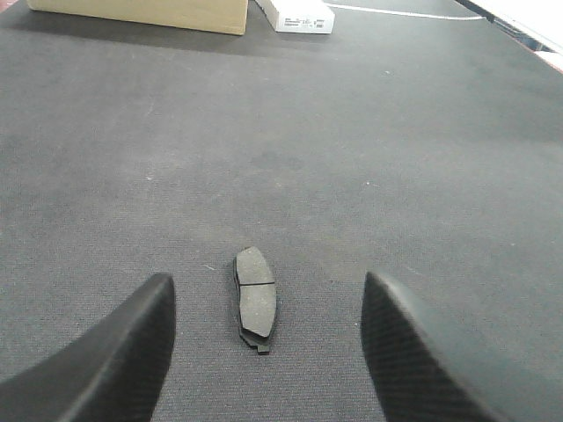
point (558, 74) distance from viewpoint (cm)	102.7
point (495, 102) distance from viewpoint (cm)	85.0
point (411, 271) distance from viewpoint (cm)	45.5
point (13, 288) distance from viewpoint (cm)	38.0
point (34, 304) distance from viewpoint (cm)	37.0
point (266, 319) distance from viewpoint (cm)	37.0
